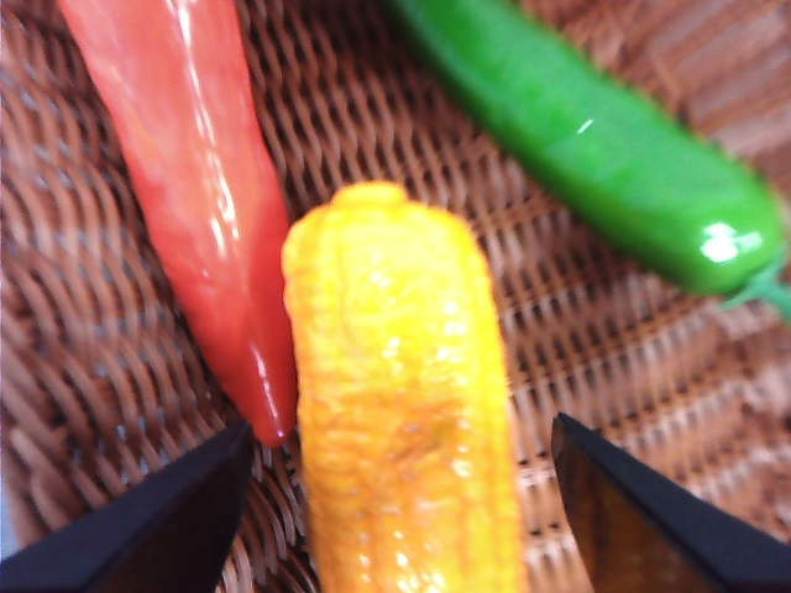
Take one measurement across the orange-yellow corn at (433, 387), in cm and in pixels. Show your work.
Actual size ≈ 4.5 cm
Edges: (298, 402), (507, 380)
Size in pixels = √((507 − 298)² + (402 − 380)²) = 210 px
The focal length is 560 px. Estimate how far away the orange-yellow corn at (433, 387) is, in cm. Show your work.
Depth = focal length × actual size / size in pixels = 560 × 4.5 / 210 = 12.0 cm
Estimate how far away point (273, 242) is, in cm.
13.7
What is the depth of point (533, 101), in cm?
14.3
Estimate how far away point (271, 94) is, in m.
0.167
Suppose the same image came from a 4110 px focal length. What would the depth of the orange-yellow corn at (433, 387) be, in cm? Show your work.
Depth = focal length × actual size / size in pixels = 4110 × 4.5 / 210 = 88.1 cm
